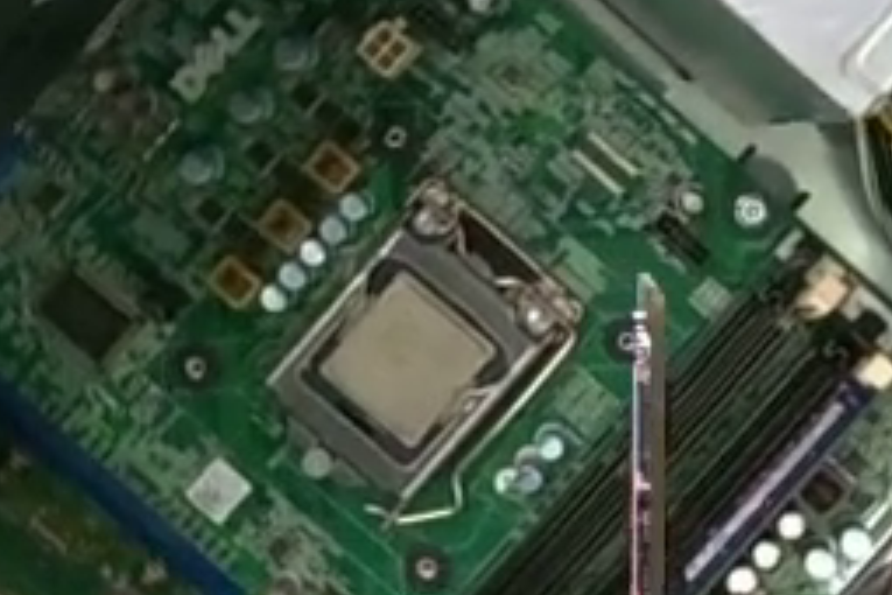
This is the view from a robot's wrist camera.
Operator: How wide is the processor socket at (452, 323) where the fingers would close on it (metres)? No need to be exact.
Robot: About 0.07 m.
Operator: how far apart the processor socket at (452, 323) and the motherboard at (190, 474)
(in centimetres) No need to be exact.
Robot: About 8 cm.
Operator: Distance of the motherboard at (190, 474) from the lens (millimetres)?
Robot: About 342 mm.
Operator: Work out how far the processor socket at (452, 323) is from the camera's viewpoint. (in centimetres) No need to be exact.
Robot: About 33 cm.
